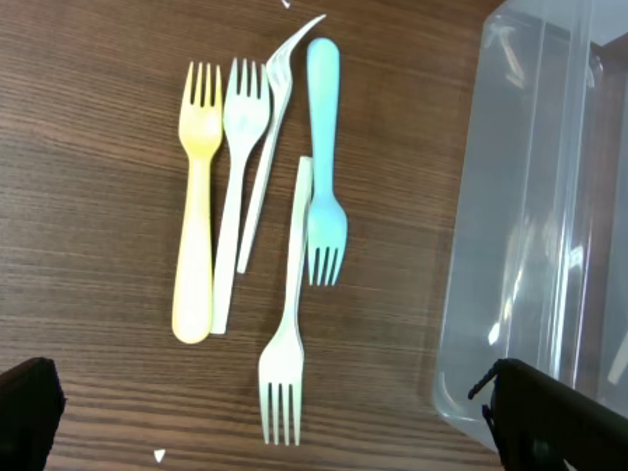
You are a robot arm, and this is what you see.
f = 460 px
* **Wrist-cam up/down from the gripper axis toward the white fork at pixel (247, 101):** up
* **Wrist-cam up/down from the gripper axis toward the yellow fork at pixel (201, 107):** up
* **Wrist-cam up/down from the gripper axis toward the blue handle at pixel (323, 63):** up
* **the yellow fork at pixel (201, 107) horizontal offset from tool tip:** left: 46 mm
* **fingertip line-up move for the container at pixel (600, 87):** right: 256 mm / up: 9 mm
